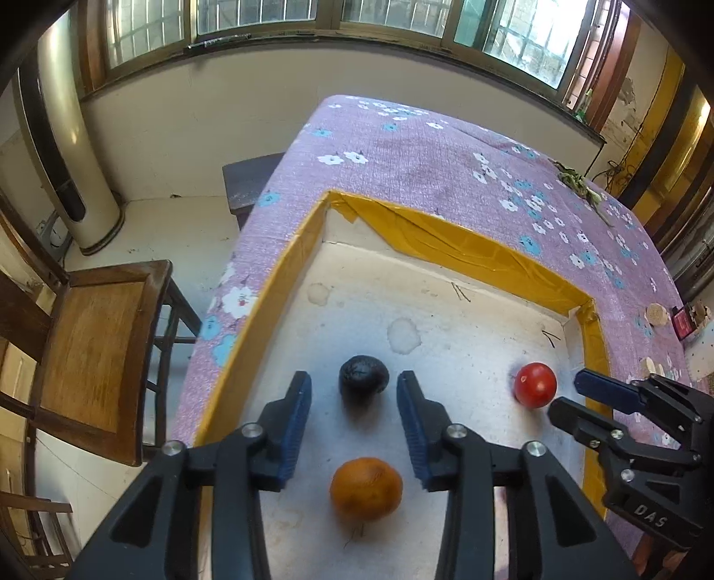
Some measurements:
How wide is the dark fruit at pixel (363, 375), so I know how far to open the claw?
a. 2.5 cm
b. 1.5 cm
a.
Say the depth of the dark fruit at pixel (363, 375).
a. 23.8 cm
b. 12.6 cm
b.
